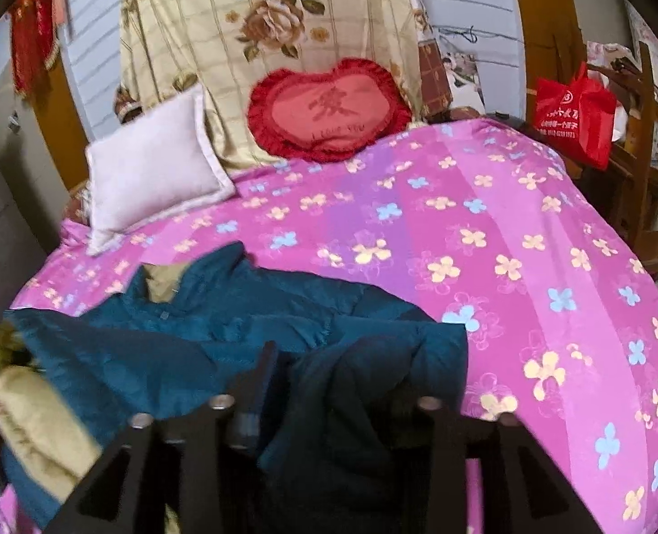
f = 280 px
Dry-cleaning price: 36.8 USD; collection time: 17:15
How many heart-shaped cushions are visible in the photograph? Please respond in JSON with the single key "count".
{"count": 1}
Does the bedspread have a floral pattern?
Yes, the bedspread has a floral pattern.
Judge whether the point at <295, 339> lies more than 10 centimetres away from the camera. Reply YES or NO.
YES.
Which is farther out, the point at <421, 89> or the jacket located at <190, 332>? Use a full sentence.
Of the point at <421, 89> and the jacket located at <190, 332>, the more remote from the camera is the point at <421, 89>.
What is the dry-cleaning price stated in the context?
36.8 USD
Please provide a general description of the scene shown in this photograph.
The photograph shows a bed covered with a pink and purple floral bedspread, with a pale square pillow and a red heart-shaped cushion with a ruffled edge resting near its far side. A dark teal padded garment lies in the foreground, partly behind the black gripper. A red bag is visible in the upper right, beside wooden furniture.
